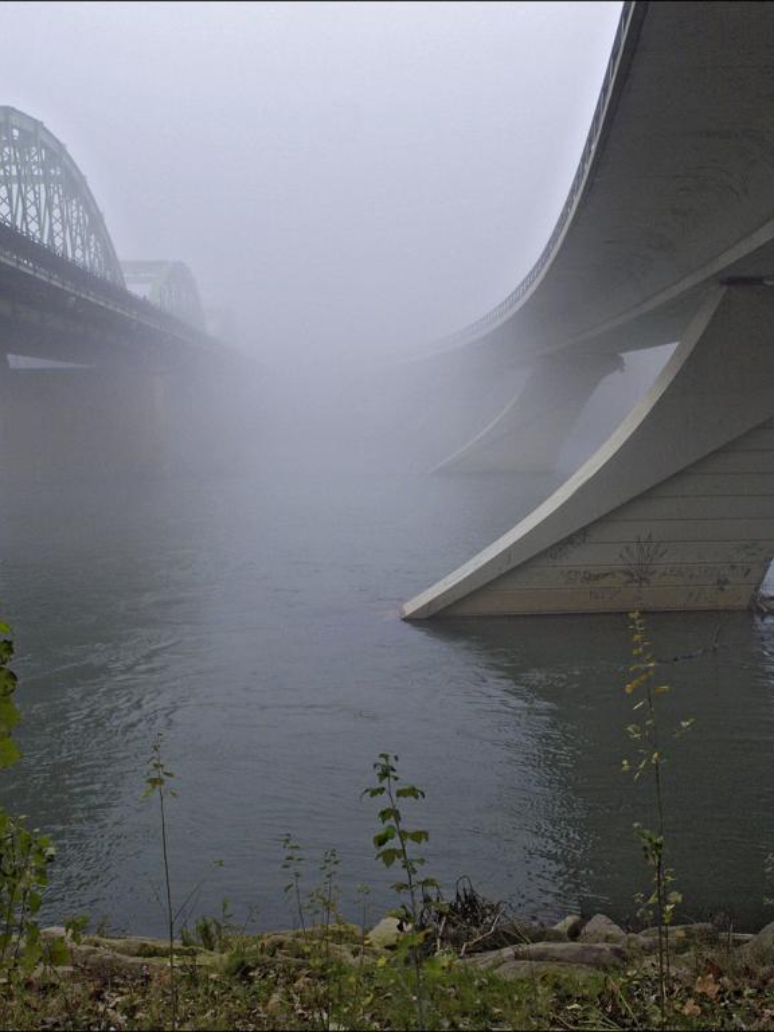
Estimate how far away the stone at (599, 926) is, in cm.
658.8
